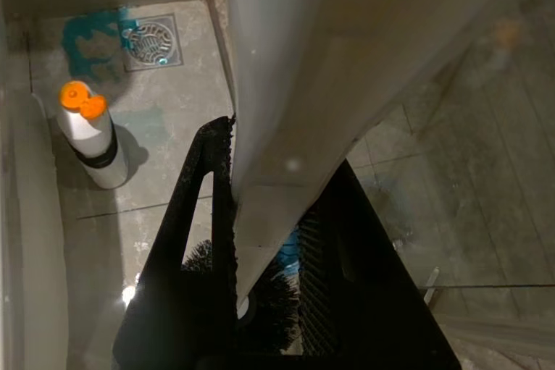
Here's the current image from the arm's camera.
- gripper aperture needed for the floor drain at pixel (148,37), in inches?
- 3.7 in
